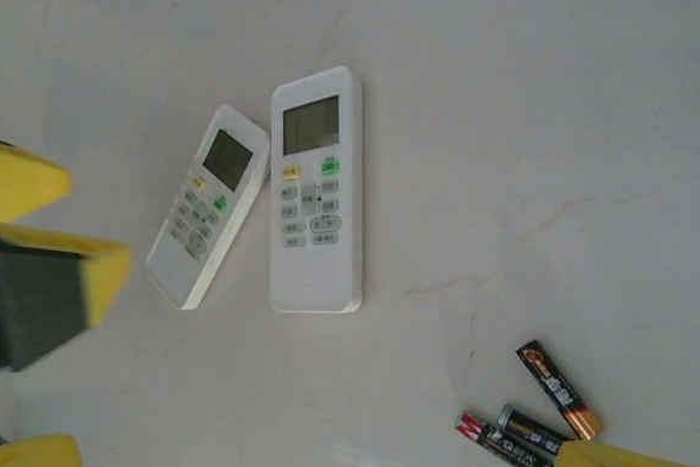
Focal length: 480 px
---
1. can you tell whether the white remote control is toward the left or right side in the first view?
left
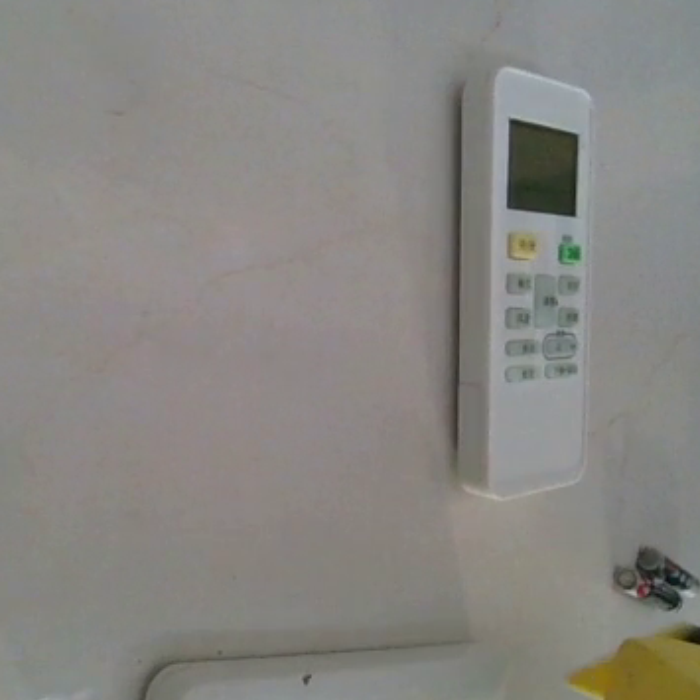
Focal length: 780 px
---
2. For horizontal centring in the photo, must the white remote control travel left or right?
left
